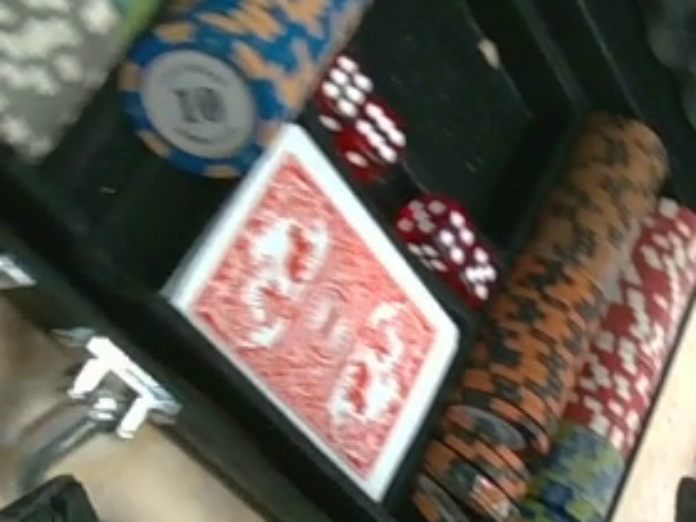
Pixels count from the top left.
Input: Does the camera see the spot at 85,6 from a shorter distance than the spot at 142,65? True or false?
Output: true
Input: Tell me: the spot at 293,80 or the spot at 558,288, which is nearer the camera? Reply in plain English.
Output: That's the spot at 293,80.
Input: Is the separation between the spot at 251,424 and the camera under 7 inches? True or false?
Output: false
Input: Compute the depth of the spot at 325,300 in camera coordinates. Reply in plain English.
Output: Depth: 11.3 inches.
Input: please estimate depth for the spot at 380,414
Reply in plain English.
Output: Maybe 11.9 inches.
